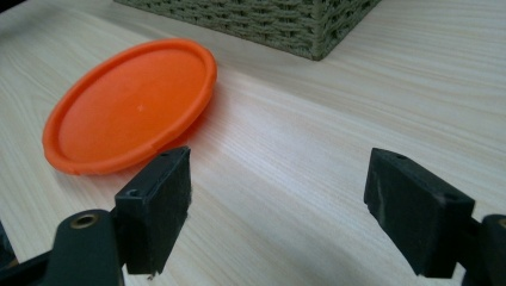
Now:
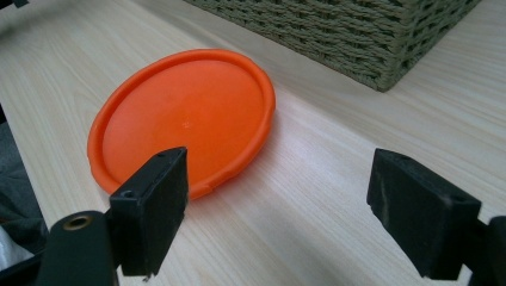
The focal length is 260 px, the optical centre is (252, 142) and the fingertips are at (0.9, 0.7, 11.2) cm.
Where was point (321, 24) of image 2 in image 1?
[256, 6]
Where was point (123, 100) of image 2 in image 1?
[79, 96]
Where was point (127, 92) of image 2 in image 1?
[82, 88]
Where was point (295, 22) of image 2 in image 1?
[235, 8]
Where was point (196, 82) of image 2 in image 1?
[149, 71]
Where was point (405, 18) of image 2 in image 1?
out of view
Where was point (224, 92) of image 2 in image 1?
[175, 75]
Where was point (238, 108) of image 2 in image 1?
[188, 87]
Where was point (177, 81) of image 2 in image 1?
[131, 72]
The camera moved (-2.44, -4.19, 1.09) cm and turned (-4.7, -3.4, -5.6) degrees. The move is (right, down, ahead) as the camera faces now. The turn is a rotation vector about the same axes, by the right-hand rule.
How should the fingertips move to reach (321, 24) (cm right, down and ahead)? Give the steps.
In image 1: (256, 6)
Lens distortion: small
Corrected for the turn = (256, 6) rotated by (4.7, 3.4, 5.6) degrees = (287, -21)
Shift in y = -21 - 24 = -45 px
Pixels from centre = -21 - 142 = -163 px
Depth = (focal length × move down - pixels from centre × move ahead) / shift = (260 × (-4.19) - (-163) × 1.09) / (-45) = (-1089.4 - (-177.67)) / (-45) = -911.73 / (-45) = 20.3 cm
Right of the camera = (x - centre x) × depth / focal length = (321 - 252) × 20.3 / 260 = 5.4 cm
Down from the camera = (y - centre y) × depth / focal length = (24 - 142) × 20.3 / 260 = -9.2 cm
From the fingertips = (right, down, depth) - fingertips = (5.4, -9.2, 20.3) - (0.9, 0.7, 11.2) = (4.5, -9.9, 9.1) cm
If I closed now, would that point be between the fingertips? no
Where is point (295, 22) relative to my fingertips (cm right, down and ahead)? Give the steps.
In image 1: (235, 8)
Lens distortion: small
Corrected for the turn = (235, 8) rotated by (4.7, 3.4, 5.6) degrees = (265, -20)
Shift in y = -20 - 22 = -42 px
Pixels from centre = -20 - 142 = -162 px
Depth = (focal length × move down - pixels from centre × move ahead) / shift = (260 × (-4.19) - (-162) × 1.09) / (-42) = (-1089.4 - (-176.58)) / (-42) = -912.82 / (-42) = 21.7 cm
Right of the camera ≈ 3.6 cm
Down from the camera ≈ -10.2 cm
From the fingertips = (right, down, depth) - fingertips = (3.6, -10.2, 21.7) - (0.9, 0.7, 11.2) = (2.7, -10.9, 10.5) cm
If I closed now, would that point be between the fingertips? no
